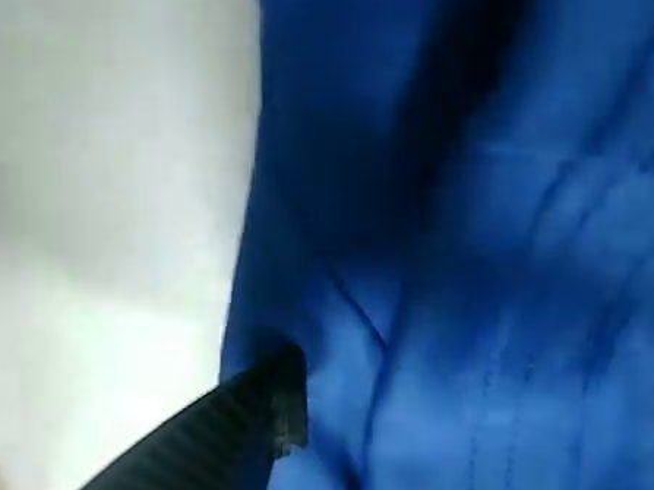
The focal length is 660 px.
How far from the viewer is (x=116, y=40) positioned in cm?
11.0

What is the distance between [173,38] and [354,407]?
0.076 m

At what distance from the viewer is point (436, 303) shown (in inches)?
4.71

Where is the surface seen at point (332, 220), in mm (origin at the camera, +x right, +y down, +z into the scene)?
(1, -4, 117)

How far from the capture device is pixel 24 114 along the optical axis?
11.7cm

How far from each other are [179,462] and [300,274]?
0.040 meters

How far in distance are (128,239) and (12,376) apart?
4.7 cm

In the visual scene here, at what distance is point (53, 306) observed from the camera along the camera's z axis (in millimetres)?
135

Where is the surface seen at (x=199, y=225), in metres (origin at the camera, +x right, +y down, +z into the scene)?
(-0.024, -0.004, 0.124)

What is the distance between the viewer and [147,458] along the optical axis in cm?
9.8

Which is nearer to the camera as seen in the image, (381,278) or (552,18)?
(552,18)

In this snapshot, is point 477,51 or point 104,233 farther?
point 104,233

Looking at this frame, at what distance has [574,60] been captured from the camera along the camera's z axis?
0.331ft

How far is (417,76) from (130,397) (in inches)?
3.59

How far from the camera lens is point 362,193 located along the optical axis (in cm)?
11.4

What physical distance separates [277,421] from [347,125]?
55mm

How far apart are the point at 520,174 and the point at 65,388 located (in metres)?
0.105

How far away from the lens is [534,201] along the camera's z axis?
0.111 m

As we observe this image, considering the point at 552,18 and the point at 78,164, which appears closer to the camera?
the point at 552,18

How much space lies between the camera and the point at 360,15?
10.2 centimetres

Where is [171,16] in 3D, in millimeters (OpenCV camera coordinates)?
(-25, -36, 108)
